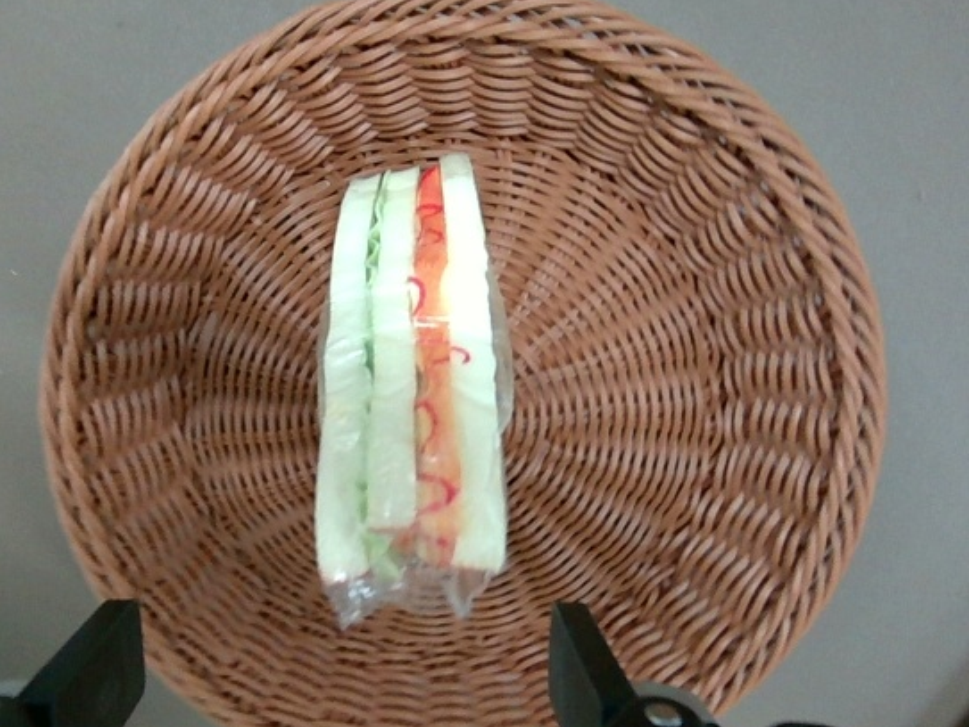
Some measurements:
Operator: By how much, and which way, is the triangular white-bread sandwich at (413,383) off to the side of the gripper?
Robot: right: 1.5 cm
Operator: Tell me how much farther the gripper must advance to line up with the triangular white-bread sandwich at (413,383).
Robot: about 3.4 cm
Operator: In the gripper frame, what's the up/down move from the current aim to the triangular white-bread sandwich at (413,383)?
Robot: up: 5.0 cm
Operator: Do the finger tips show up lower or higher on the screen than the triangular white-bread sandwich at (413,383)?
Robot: lower
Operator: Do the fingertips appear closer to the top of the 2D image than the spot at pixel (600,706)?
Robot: yes
